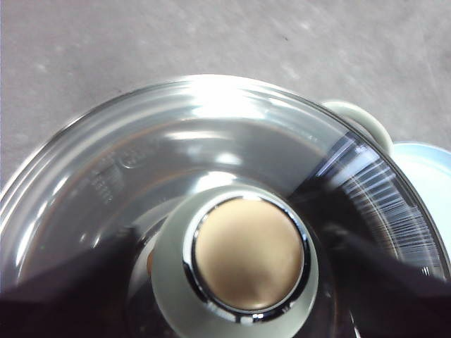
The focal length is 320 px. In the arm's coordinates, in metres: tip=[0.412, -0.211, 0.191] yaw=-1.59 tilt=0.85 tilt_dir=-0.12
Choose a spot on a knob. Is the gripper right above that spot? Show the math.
Knob: at (246, 262)
Spot straight below the gripper: (230, 233)
Gap right in the image ≈ 0.003 m
Gap up in the image ≈ -0.015 m
Image right, in the arm's axes = (cos(yaw), sin(yaw)) = (cos(-1.59), sin(-1.59)) = (-0.019, -1.000)
Image up, in the arm's axes = (-sin(yaw), cos(yaw)) = (1.000, -0.019)
Move = gap right * image right + gap up * image up = 0.003 * (-0.019, -1.000) + (-0.015) * (1.000, -0.019) = (-0.015, -0.003) m
Target = tip + move = (0.412, -0.211) + (-0.015, -0.003) = (0.397, -0.214) m
Length of the move = sqrt((-0.015)^2 + (-0.003)^2) = 0.015 m
Lined up (within 0.02 m)? 0.015 < 0.02, so yes
